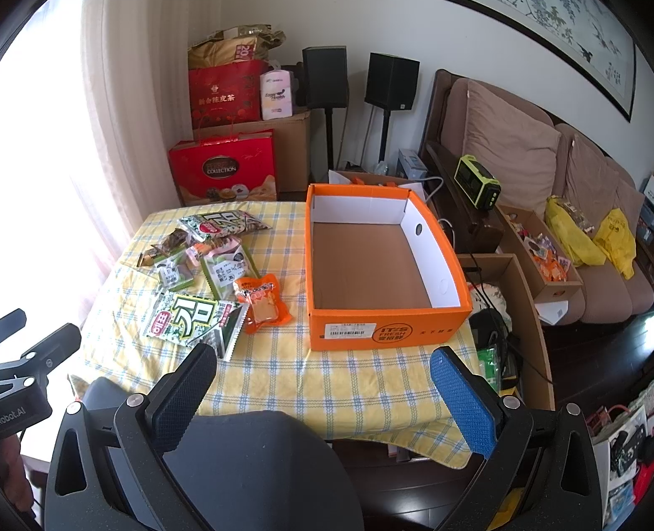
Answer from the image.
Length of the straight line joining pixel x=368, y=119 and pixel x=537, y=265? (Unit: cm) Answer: About 86.7 cm, straight-line.
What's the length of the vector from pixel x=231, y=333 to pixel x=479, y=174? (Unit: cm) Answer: The distance is about 63.0 cm.
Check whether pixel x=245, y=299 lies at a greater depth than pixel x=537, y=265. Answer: No
